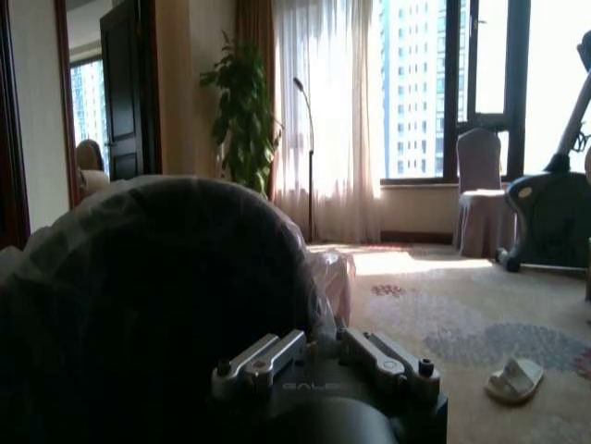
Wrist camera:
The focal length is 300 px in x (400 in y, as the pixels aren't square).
Input: How far from the camera would you say pixel [484, 254] is?
Output: about 2.53 m
Input: How far from the camera would you say pixel [341, 206] is?
Output: about 3.45 m
Input: How far from the camera would you say pixel [368, 39] is?
Output: about 3.27 m
Input: How far from the camera would you say pixel [234, 239] is?
Output: about 0.22 m
Input: How far from the camera would you say pixel [396, 191] is?
Output: about 3.32 m
